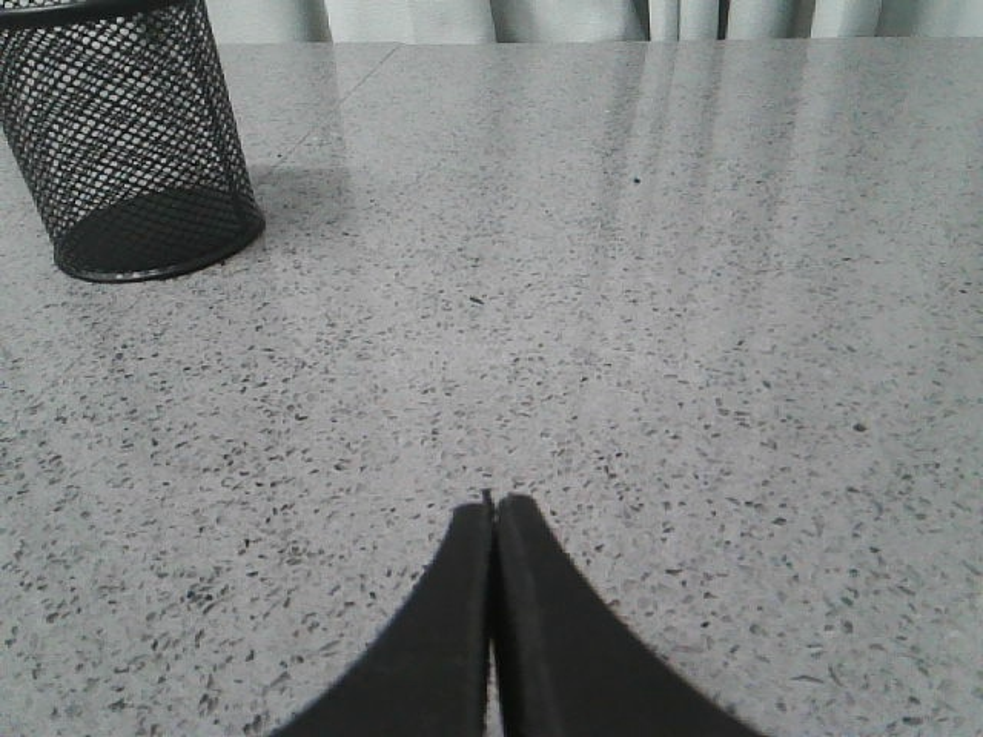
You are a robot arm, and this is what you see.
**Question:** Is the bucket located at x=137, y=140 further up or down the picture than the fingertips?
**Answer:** up

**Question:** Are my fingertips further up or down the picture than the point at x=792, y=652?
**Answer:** up

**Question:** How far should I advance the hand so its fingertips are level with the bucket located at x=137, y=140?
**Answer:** ~17.5 cm

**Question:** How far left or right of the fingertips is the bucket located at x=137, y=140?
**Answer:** left: 12.3 cm

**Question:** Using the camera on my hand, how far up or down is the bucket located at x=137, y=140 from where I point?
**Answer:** up: 4.7 cm

